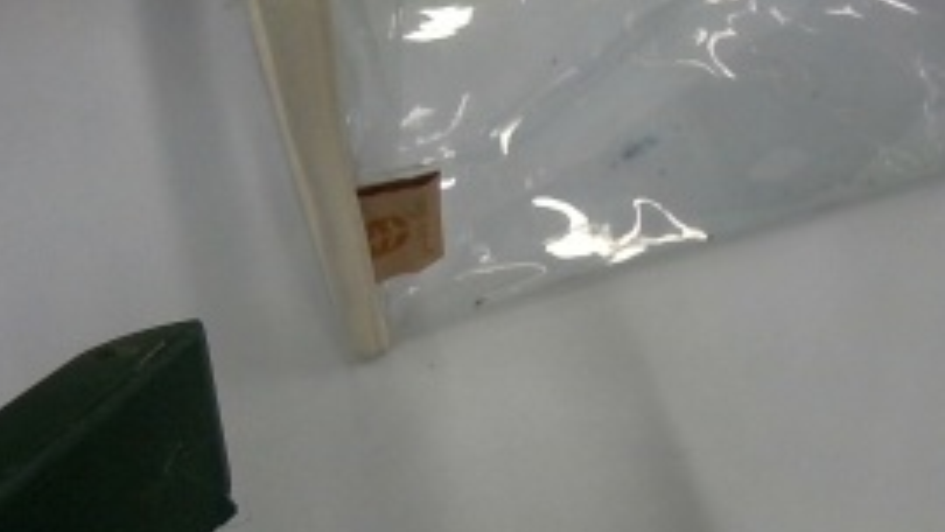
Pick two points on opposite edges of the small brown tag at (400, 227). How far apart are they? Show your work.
True size ≈ 1.5 cm
Edges: (370, 234), (439, 220)
Apparent size = √((439 − 370)² + (234 − 220)²) = 70 px
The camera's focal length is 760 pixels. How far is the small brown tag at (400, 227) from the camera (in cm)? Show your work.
Distance from the camera = focal length × true size / apparent size = 760 × 1.5 / 70 = 16.3 cm
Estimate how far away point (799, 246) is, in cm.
20.1
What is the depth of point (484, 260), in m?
0.20
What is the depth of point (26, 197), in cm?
21.7
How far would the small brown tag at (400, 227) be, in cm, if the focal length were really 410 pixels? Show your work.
Distance from the camera = focal length × true size / apparent size = 410 × 1.5 / 70 = 8.8 cm
